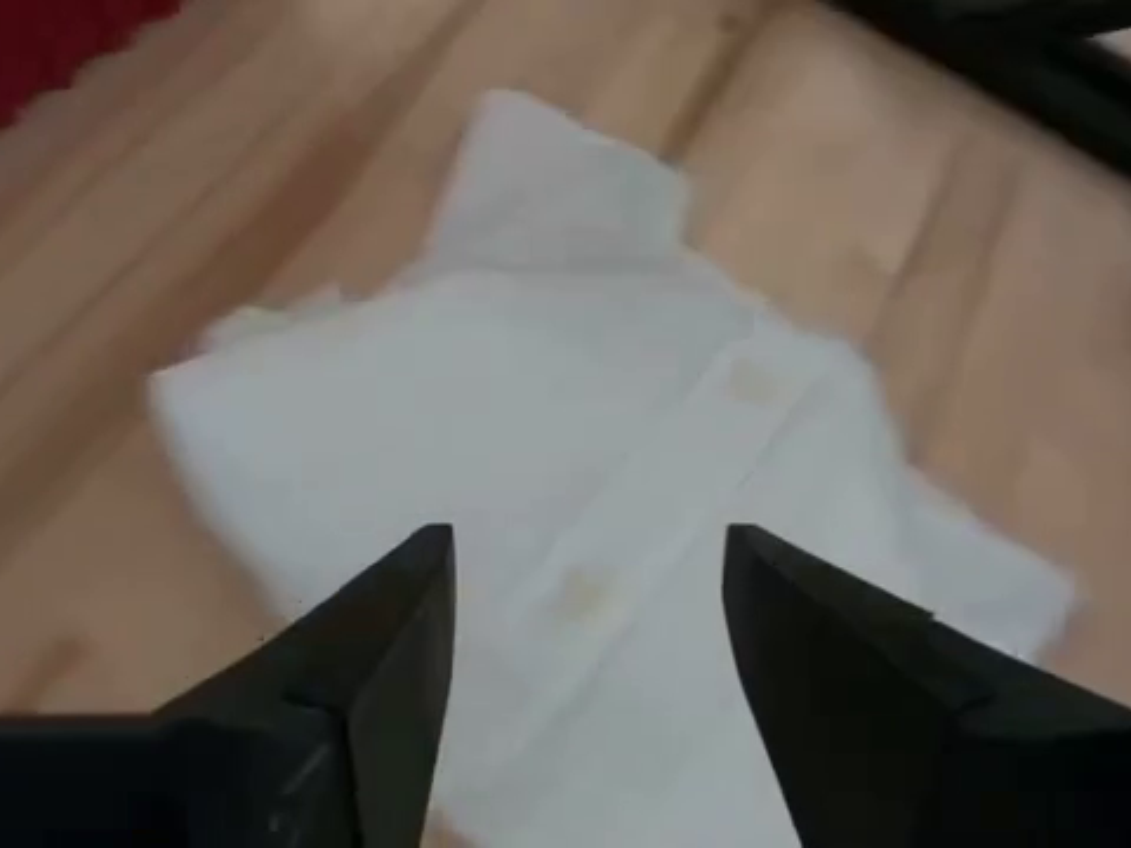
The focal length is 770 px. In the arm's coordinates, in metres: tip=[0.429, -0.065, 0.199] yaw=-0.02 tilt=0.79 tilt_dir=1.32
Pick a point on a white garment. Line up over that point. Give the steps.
White garment: pixel (566, 401)
Going straight down, the gripper lands at: (449, 691)
Error right in the image ≈ 0.032 m
Error up in the image ≈ 0.096 m
Image right, in the arm's axes = (cos(yaw), sin(yaw)) = (cos(-0.02), sin(-0.02)) = (1.000, -0.020)
Image up, in the arm's axes = (-sin(yaw), cos(yaw)) = (0.020, 1.000)
Move = error right × image right + error up × image up = 0.032 × (1.000, -0.020) + 0.096 × (0.020, 1.000) = (0.034, 0.095) m
Goal = tip + move = (0.429, -0.065) + (0.034, 0.095) = (0.463, 0.030) m
Length of the move = √(0.034² + 0.095²) = 0.101 m
Lined up before moving (within 0.02 m)? 0.101 ≥ 0.02, so no
